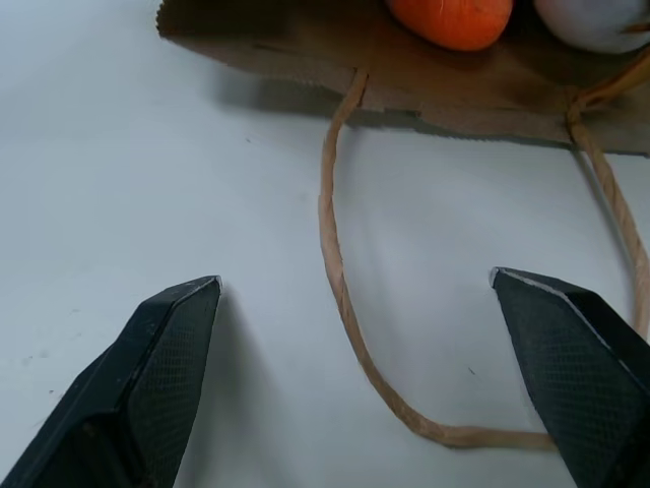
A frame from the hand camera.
Input: How far into the scene is point (394, 380), counting from the camera? Answer in m. Answer in a sentence.
Output: Point (394, 380) has a depth from the camera of 0.094 m.
Input: How far into the scene is point (412, 387), counting from the camera? Answer in m. Answer in a sentence.
Output: Point (412, 387) has a depth from the camera of 0.093 m.
Input: How far into the scene is point (219, 130), counting from the camera? Answer in m. Answer in a sentence.
Output: Point (219, 130) has a depth from the camera of 0.132 m.
Input: How far into the scene is point (374, 77), counting from the camera? Answer in m. Answer in a sentence.
Output: Point (374, 77) has a depth from the camera of 0.131 m.
Input: How far into the scene is point (513, 290), counting from the camera? Answer in m. Answer in a sentence.
Output: Point (513, 290) has a depth from the camera of 0.091 m.
Input: How far into the scene is point (505, 430), counting from the camera? Answer in m. Answer in a sentence.
Output: Point (505, 430) has a depth from the camera of 0.089 m.
Input: What distance is point (154, 473) from the camera at? Answer in m. Answer in a sentence.
Output: The estimated depth of point (154, 473) from the camera is 0.066 m.
